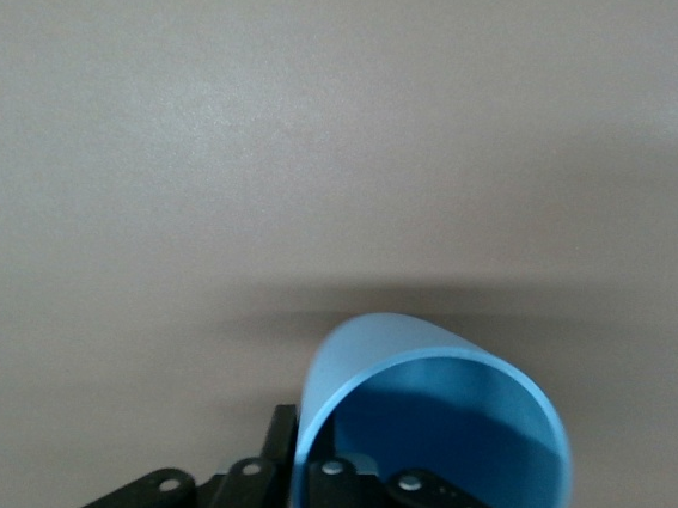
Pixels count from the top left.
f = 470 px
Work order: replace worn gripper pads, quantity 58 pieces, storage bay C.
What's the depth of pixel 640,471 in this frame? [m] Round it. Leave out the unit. 0.25
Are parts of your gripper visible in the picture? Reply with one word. Yes
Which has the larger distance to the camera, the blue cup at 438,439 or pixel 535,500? blue cup at 438,439
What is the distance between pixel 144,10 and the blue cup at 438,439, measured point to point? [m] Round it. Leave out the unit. 0.23
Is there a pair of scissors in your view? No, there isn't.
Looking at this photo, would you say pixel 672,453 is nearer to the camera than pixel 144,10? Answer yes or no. no
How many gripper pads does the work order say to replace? 58 pieces
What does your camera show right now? A light blue, hollow, cup-like object is held by black gripper fingers in front of a plain greyish-beige surface.
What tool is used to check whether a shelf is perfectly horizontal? A spirit level
